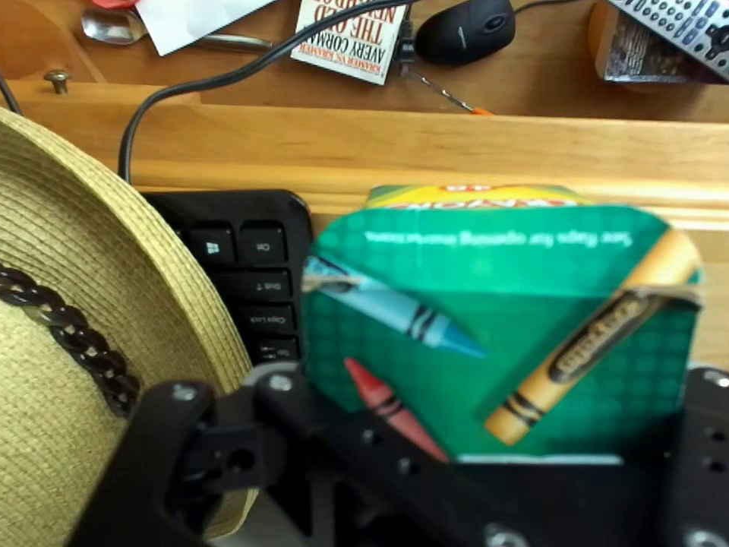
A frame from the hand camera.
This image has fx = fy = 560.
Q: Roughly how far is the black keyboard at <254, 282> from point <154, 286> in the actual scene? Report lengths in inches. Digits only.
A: 1.7
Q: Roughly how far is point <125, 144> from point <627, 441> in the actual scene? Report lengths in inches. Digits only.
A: 9.1
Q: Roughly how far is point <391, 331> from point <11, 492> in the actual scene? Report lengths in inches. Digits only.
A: 7.2
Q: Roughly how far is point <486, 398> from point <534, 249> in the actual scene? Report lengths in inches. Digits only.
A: 1.2
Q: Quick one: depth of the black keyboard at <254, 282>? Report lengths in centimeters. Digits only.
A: 26.1
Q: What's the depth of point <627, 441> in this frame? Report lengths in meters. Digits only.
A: 0.105
